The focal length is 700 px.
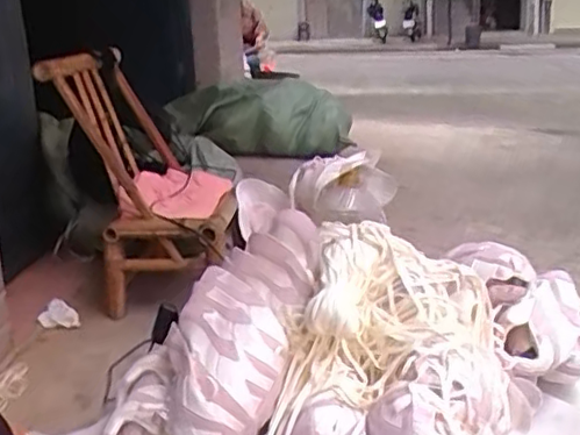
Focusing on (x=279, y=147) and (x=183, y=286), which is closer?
(x=183, y=286)

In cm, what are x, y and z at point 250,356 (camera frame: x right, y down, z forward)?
(-6.1, 21.3, 108.1)

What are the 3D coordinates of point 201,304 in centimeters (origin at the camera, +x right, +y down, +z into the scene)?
(-14.1, 13.8, 112.6)

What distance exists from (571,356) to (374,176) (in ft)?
2.079

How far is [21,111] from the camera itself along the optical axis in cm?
192.6

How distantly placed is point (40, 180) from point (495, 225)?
1414 mm

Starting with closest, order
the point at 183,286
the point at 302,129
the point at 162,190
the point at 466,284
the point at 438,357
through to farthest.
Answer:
the point at 438,357 < the point at 466,284 < the point at 183,286 < the point at 162,190 < the point at 302,129

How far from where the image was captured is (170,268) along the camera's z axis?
1.632m

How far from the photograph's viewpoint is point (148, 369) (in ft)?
3.814

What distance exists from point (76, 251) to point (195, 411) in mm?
1062

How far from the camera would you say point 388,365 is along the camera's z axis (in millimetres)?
1121

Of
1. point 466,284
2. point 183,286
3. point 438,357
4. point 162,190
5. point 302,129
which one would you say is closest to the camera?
point 438,357

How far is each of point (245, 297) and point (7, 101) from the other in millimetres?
1108

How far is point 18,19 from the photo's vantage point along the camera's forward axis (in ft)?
6.063

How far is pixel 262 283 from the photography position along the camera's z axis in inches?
46.08

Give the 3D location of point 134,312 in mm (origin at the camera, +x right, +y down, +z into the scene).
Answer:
(-368, 224, 1673)

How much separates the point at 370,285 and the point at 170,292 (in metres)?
0.641

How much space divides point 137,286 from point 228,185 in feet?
1.173

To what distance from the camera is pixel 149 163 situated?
1879 mm

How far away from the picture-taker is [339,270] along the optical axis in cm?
115.0

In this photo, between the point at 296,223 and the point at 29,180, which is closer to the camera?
the point at 296,223

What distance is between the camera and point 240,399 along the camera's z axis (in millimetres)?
1043

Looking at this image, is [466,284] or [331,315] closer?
[331,315]
